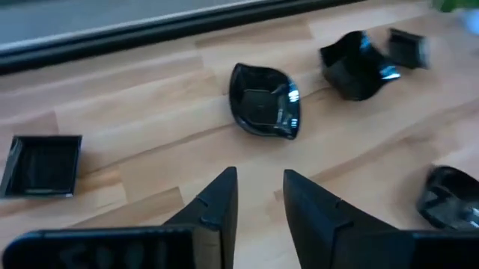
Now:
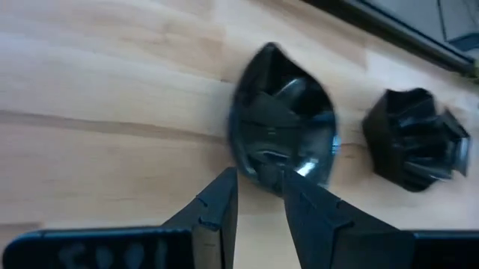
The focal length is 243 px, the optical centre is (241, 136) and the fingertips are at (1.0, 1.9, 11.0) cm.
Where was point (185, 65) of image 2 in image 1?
[202, 97]
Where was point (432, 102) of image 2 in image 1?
[360, 38]
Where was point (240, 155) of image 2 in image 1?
[243, 125]
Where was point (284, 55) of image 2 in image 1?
[247, 65]
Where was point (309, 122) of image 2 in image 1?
[275, 94]
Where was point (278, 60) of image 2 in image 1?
[244, 71]
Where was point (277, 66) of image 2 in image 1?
[245, 74]
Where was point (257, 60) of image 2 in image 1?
[233, 76]
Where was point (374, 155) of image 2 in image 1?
[338, 90]
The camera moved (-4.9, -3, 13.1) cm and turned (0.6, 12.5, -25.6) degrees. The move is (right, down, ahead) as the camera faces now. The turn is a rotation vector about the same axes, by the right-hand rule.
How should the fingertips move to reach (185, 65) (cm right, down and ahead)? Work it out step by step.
Same point in image 1: (202, 97)
Lens distortion: small
Without the rotation = (202, 97) rotated by (-0.6, -12.5, 25.6) degrees = (169, 72)
Shift in x = 169 - 185 = -16 px
Pixels from centre = 169 - 241 = -72 px
Depth = (focal length × move right - pixels from centre × move ahead) / shift = (243 × (-4.9) - (-72) × 13.1) / (-16) = (-1190.7 - (-943.2)) / (-16) = -247.5 / (-16) = 15.5 cm
Right of the camera = (x - centre x) × depth / focal length = (185 - 241) × 15.5 / 243 = -3.6 cm
Down from the camera = (y - centre y) × depth / focal length = (65 - 136) × 15.5 / 243 = -4.5 cm
Offset = (right, down, depth) - fingertips = (-3.6, -4.5, 15.5) - (1.0, 1.9, 11.0) = (-4.6, -6.4, 4.5) cm
Between the fingers? no
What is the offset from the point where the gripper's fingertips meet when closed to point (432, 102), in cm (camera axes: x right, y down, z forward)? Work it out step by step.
Same point in image 1: (360, 38)
Lens distortion: small
Without the rotation = (360, 38) rotated by (-0.6, -12.5, 25.6) degrees = (327, 94)
Shift in x = 327 - 432 = -105 px
Pixels from centre = 327 - 241 = 86 px
Depth = (focal length × move right - pixels from centre × move ahead) / shift = (243 × (-4.9) - 86 × 13.1) / (-105) = (-1190.7 - 1126.6) / (-105) = -2317.3 / (-105) = 22.1 cm
Right of the camera ≈ 17.6 cm
Down from the camera ≈ -3.1 cm
Offset = (right, down, depth) - fingertips = (17.6, -3.1, 22.1) - (1.0, 1.9, 11.0) = (16.6, -5.0, 11.1) cm
Between the fingers? no
